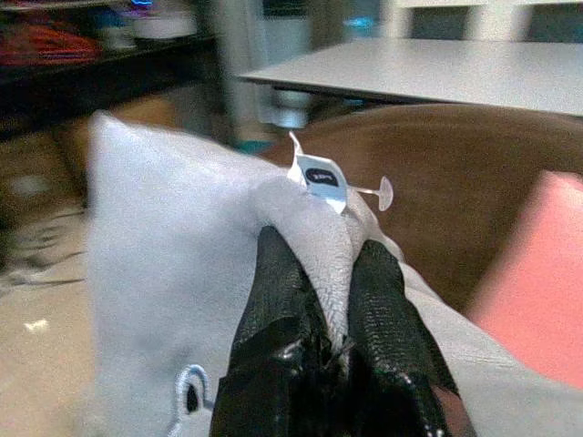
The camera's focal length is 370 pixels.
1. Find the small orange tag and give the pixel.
small orange tag not found
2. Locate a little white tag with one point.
(x=319, y=177)
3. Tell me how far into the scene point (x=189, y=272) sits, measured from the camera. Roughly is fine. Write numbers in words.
one hundred thirteen millimetres
